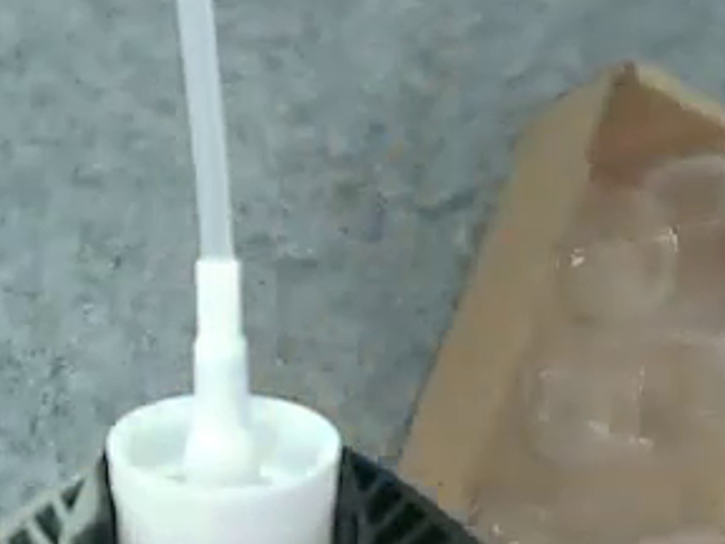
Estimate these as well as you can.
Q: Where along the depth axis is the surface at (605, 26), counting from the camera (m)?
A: Roughly 0.365 metres
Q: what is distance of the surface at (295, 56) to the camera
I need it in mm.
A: Roughly 327 millimetres
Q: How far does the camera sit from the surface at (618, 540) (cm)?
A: Roughly 33.1 centimetres
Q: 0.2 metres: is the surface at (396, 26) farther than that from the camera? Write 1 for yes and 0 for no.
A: 1
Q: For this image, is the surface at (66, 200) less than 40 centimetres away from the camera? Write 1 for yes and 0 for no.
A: 1
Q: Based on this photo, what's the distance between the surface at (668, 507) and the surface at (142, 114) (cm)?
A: Roughly 18.9 centimetres
